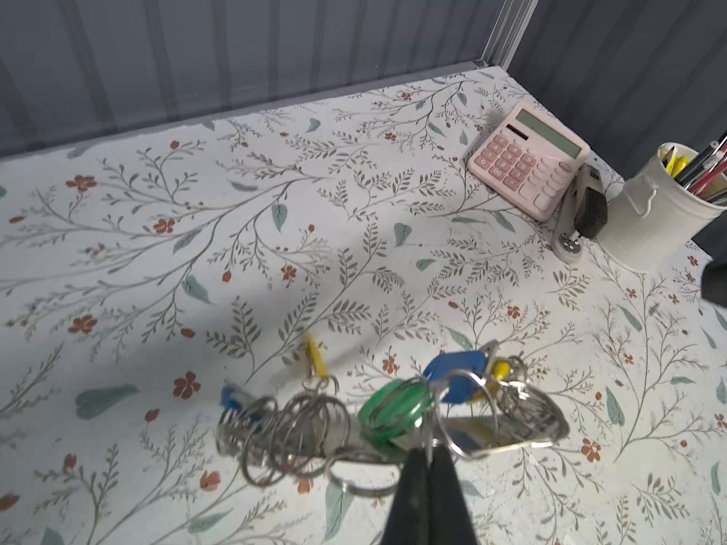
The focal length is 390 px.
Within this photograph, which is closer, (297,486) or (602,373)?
(297,486)

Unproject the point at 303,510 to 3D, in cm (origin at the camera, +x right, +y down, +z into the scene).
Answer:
(-3.5, 13.9, 26.6)

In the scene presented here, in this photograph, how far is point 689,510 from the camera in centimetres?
29.7

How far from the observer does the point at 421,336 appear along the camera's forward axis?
1.123ft

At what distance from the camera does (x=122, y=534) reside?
250mm

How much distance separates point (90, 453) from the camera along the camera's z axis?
0.268 m

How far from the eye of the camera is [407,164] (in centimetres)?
45.7

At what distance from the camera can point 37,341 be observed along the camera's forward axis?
29.6 cm

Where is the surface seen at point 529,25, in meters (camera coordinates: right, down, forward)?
(0.284, -0.395, 0.613)

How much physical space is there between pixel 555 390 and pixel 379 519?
18.1cm

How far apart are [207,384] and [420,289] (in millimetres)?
183

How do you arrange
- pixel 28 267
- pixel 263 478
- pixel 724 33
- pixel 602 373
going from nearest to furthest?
pixel 263 478, pixel 28 267, pixel 602 373, pixel 724 33

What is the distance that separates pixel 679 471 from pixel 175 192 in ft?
1.641

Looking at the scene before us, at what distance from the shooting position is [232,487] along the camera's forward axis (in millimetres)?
268

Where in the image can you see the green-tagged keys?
(392, 412)

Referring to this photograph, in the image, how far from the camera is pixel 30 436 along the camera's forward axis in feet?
0.883

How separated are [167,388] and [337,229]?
18.0 cm

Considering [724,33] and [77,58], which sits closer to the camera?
[77,58]
